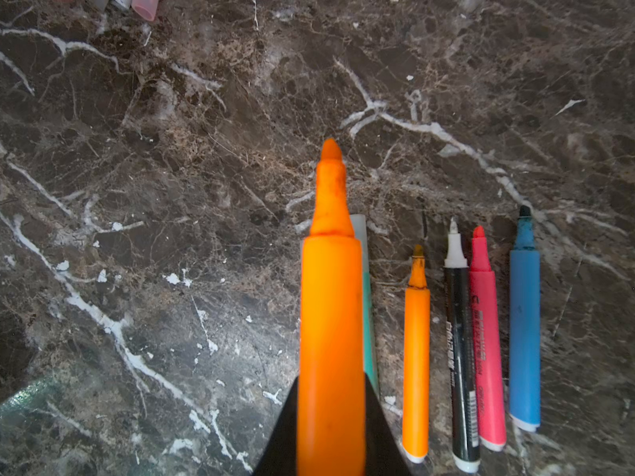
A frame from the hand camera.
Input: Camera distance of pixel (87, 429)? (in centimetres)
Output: about 22.1 cm
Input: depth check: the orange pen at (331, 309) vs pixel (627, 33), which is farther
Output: pixel (627, 33)
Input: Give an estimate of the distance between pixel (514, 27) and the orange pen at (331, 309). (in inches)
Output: about 8.8 in
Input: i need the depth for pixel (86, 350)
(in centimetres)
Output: about 22.3 cm
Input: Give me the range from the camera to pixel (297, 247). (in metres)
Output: about 0.192 m
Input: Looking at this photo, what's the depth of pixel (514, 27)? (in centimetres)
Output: about 17.0 cm
